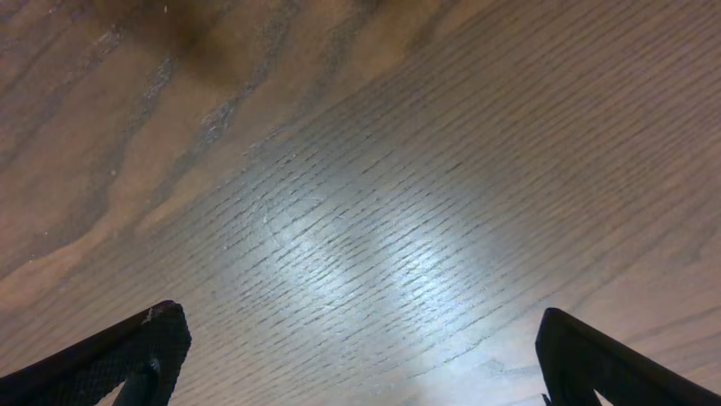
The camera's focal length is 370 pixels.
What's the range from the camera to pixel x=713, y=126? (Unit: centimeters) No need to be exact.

~17 centimeters.

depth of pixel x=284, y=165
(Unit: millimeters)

~159 millimeters.

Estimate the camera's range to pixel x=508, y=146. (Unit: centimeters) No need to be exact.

~16 centimeters.

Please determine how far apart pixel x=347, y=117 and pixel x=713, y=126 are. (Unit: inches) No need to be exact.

~7 inches.

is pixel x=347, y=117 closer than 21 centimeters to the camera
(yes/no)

Yes.

